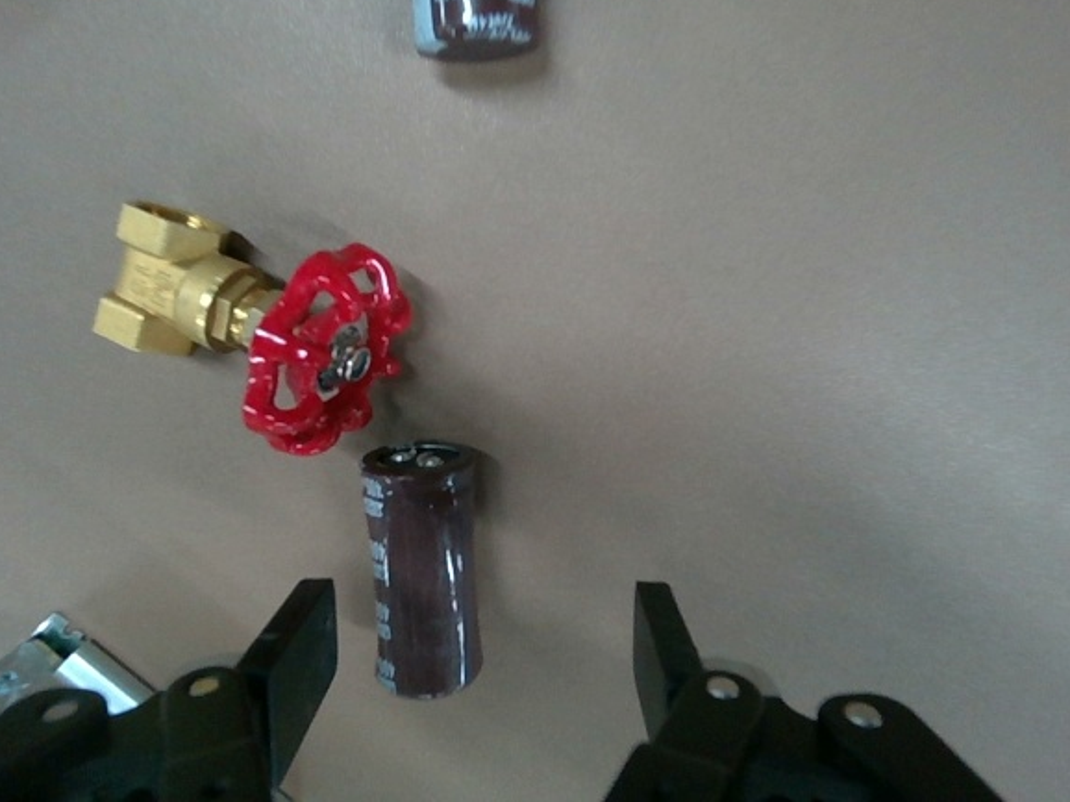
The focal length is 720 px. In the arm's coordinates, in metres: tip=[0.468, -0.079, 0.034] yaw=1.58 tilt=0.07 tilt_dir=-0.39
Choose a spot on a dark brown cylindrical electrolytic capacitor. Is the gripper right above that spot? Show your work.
Dark brown cylindrical electrolytic capacitor: at (424, 565)
Where the gripper would land: (496, 559)
Error right in the picture ≈ -0.015 m
Error up in the picture ≈ 0.011 m
Picture right, in the arm's axes = (cos(yaw), sin(yaw)) = (cos(1.58), sin(1.58)) = (-0.009, 1.000)
Picture up, in the arm's axes = (-sin(yaw), cos(yaw)) = (-1.000, -0.009)
Move = error right * picture right + error up * picture up = -0.015 * (-0.009, 1.000) + 0.011 * (-1.000, -0.009) = (-0.011, -0.015) m
New position = tip + move = (0.468, -0.079) + (-0.011, -0.015) = (0.457, -0.094) m
Length of the move = sqrt((-0.011)^2 + (-0.015)^2) = 0.019 m
Lined up (within 0.02 m)? 0.019 < 0.02, so yes
